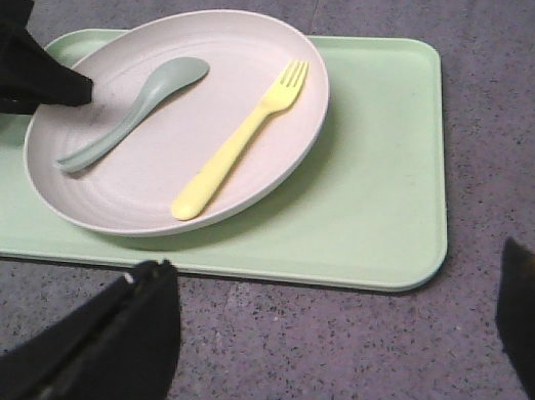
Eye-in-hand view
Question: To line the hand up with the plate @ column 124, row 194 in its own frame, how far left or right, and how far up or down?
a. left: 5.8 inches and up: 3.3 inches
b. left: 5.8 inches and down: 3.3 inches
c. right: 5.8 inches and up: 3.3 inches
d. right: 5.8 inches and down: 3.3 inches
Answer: b.

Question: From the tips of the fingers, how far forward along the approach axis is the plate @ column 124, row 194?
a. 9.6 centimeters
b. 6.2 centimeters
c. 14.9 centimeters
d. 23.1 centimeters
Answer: d.

